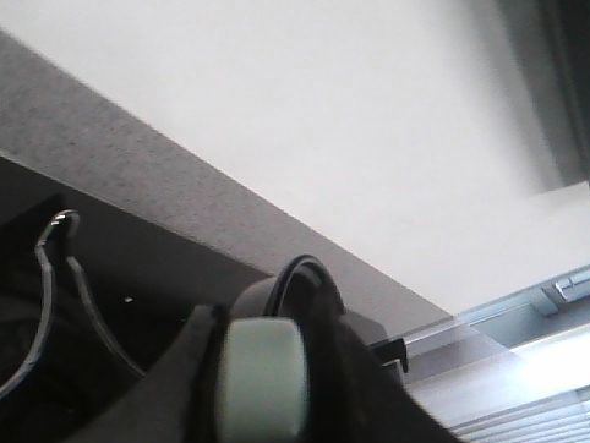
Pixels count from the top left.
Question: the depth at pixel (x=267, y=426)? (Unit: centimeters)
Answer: roughly 8.8 centimeters

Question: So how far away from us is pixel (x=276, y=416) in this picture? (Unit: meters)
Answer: roughly 0.088 meters

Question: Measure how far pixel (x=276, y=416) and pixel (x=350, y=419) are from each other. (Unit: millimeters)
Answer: roughly 13 millimeters

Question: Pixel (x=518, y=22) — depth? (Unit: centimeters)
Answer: roughly 48.8 centimeters

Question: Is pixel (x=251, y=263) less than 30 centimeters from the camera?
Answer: no

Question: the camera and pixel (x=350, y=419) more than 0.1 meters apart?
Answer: no

